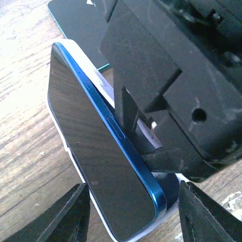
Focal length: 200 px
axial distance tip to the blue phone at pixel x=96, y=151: 37 millimetres
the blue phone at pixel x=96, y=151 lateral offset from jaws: 24 millimetres to the left
